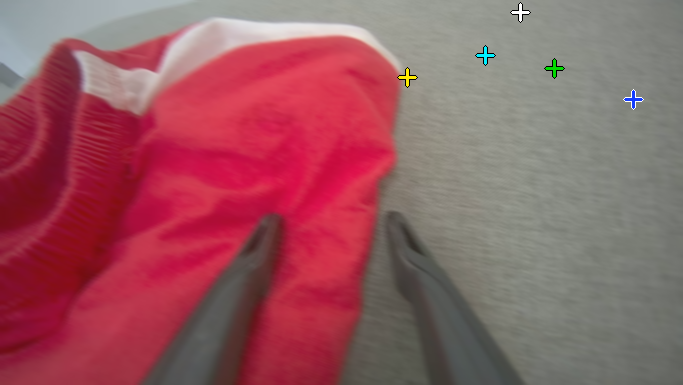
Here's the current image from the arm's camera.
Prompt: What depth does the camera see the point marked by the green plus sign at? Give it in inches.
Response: about 4.6 inches

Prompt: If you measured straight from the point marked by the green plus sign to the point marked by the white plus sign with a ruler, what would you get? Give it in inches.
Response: about 1.8 inches

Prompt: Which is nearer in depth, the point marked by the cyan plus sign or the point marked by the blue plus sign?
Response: the point marked by the blue plus sign

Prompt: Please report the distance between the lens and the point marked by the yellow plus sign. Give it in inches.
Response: about 5.4 inches

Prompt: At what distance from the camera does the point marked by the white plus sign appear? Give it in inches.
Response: about 5.5 inches

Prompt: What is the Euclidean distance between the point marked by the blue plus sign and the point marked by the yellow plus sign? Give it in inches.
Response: about 3.6 inches

